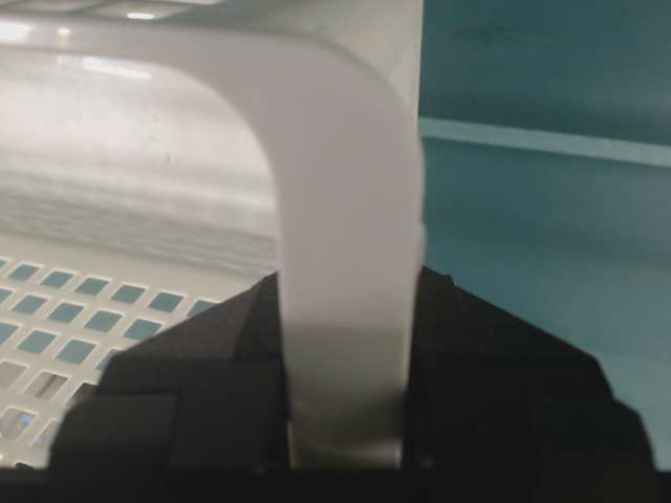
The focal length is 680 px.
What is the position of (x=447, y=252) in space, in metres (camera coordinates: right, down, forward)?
(0.078, -0.006, 0.461)

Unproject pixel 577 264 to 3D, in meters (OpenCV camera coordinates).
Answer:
(0.160, 0.002, 0.443)

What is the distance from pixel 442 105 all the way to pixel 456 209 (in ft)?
0.23

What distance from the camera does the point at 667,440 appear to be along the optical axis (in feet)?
1.63

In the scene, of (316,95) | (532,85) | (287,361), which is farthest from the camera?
(532,85)

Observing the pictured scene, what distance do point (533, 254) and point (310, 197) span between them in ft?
1.26

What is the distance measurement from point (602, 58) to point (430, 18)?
0.315ft

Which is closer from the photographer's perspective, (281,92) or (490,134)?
(281,92)

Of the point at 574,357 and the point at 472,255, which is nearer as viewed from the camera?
the point at 574,357

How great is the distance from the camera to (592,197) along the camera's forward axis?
41.6cm

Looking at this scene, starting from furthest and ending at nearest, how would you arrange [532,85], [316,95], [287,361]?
1. [532,85]
2. [287,361]
3. [316,95]

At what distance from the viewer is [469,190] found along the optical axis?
433mm

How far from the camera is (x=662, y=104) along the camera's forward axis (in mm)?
375

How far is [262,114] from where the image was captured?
8.3cm

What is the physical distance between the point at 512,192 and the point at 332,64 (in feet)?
1.20

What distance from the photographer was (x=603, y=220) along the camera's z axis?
0.42 m

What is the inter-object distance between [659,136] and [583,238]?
0.08 metres

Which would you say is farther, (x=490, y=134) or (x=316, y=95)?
(x=490, y=134)

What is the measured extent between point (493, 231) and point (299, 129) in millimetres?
378

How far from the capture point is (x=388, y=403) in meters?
0.10

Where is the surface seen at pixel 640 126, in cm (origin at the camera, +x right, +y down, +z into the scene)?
(17.5, -7.6, 38.5)

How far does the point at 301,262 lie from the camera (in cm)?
9.3

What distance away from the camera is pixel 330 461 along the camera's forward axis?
0.11 metres
